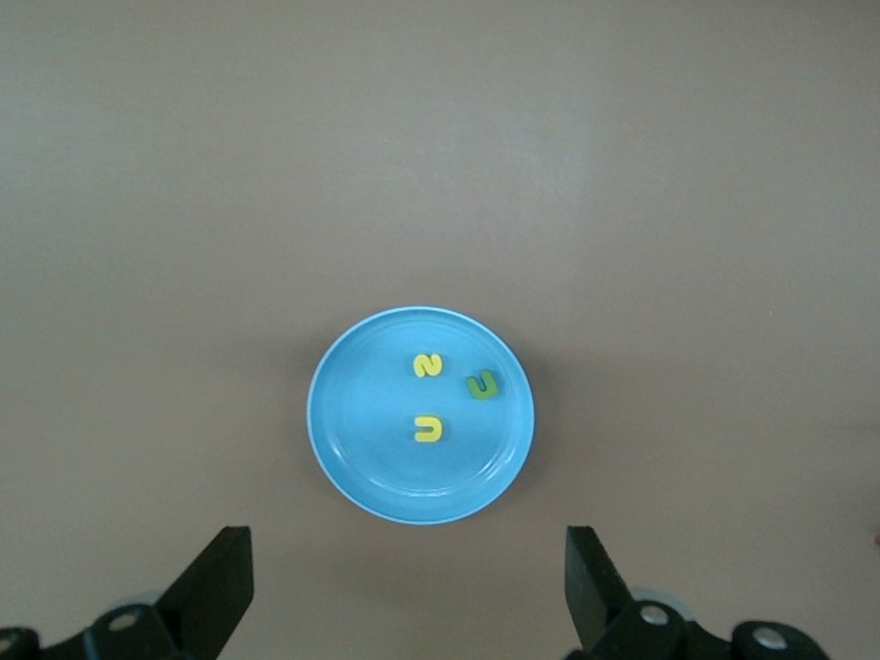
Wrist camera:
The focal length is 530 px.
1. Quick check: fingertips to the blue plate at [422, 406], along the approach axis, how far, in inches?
12.4
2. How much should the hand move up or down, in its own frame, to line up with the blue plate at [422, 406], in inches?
down 1.1
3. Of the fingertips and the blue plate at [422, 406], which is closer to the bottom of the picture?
the fingertips
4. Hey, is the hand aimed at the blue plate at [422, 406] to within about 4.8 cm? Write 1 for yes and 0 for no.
1
